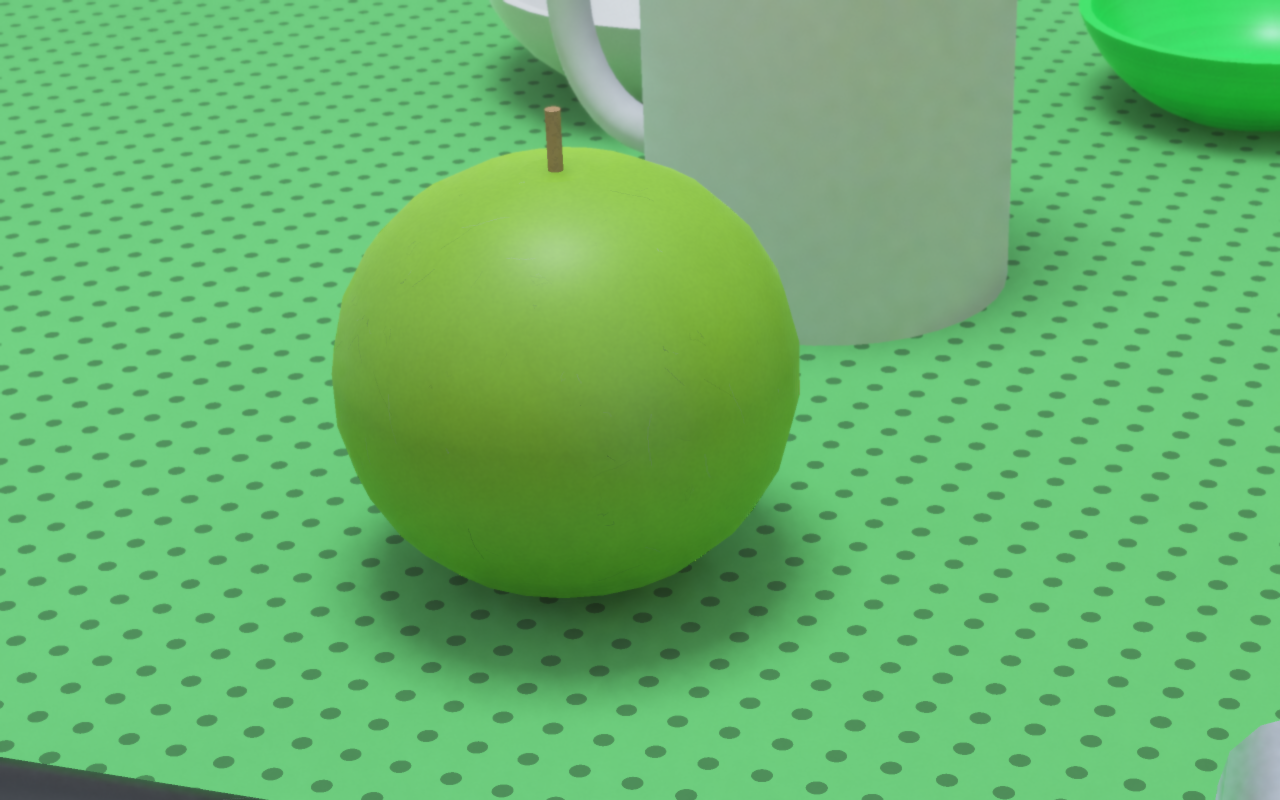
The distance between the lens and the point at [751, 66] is 18.0 inches.
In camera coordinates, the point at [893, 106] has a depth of 18.0 inches.
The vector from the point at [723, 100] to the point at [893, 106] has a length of 1.3 inches.
